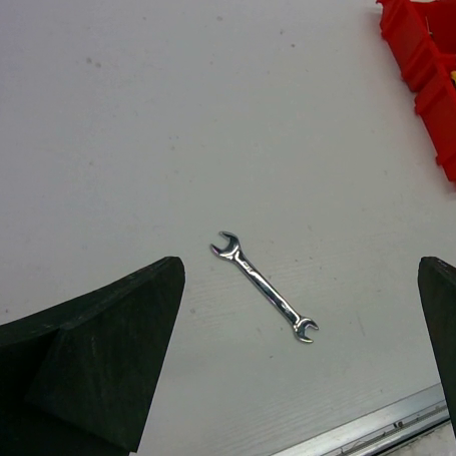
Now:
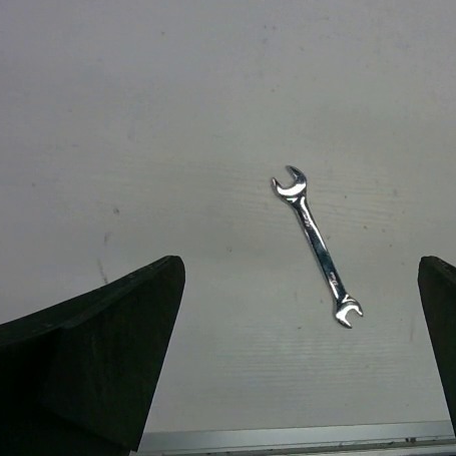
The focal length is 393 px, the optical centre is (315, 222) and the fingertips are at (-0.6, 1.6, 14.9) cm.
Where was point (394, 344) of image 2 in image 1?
[352, 344]
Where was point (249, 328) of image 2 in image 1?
[228, 371]
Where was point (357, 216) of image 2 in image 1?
[286, 254]
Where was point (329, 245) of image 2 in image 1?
[272, 282]
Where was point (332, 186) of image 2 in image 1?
[259, 237]
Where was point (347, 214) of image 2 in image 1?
[278, 255]
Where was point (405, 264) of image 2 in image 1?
[337, 278]
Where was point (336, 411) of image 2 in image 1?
[325, 419]
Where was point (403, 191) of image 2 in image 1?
[315, 225]
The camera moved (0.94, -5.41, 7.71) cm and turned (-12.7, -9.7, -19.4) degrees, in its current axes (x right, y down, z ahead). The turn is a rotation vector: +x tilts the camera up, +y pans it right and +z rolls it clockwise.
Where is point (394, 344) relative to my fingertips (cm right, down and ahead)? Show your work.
Match in image 1: (352, 344)
Lens distortion: small
With the camera's turn undone = (352, 344) rotated by (12.7, 9.7, 19.4) degrees = (389, 272)
Shift in y = 272 - 344 = -72 px
Pixels from centre = 272 - 222 = 50 px
Depth = (focal length * move down - pixels from centre * move ahead) / shift = (393 * (-5.41) - 50 * 7.71) / (-72) = (-2126.13 - 385.5) / (-72) = -2511.63 / (-72) = 34.9 cm
Right of the camera = (x - centre x) * depth / focal length = (394 - 315) * 34.9 / 393 = 7.0 cm
Down from the camera = (y - centre y) * depth / focal length = (344 - 222) * 34.9 / 393 = 10.8 cm
From the fingertips = (right, down, depth) - fingertips = (7.0, 10.8, 34.9) - (-0.6, 1.6, 14.9) = (7.6, 9.2, 20.0) cm
Would closing now pinch that exact spot? no
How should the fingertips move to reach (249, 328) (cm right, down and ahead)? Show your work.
Match in image 1: (228, 371)
Lens distortion: small
With the camera's turn undone = (228, 371) rotated by (12.7, 9.7, 19.4) degrees = (271, 253)
Shift in y = 253 - 328 = -75 px
Pixels from centre = 253 - 222 = 31 px
Depth = (focal length * move down - pixels from centre * move ahead) / shift = (393 * (-5.41) - 31 * 7.71) / (-75) = (-2126.13 - 239.01) / (-75) = -2365.14 / (-75) = 31.5 cm
Right of the camera = (x - centre x) * depth / focal length = (249 - 315) * 31.5 / 393 = -5.3 cm
Down from the camera = (y - centre y) * depth / focal length = (328 - 222) * 31.5 / 393 = 8.5 cm
From the fingertips = (right, down, depth) - fingertips = (-5.3, 8.5, 31.5) - (-0.6, 1.6, 14.9) = (-4.7, 6.9, 16.6) cm
Would closing now pinch that exact spot? no
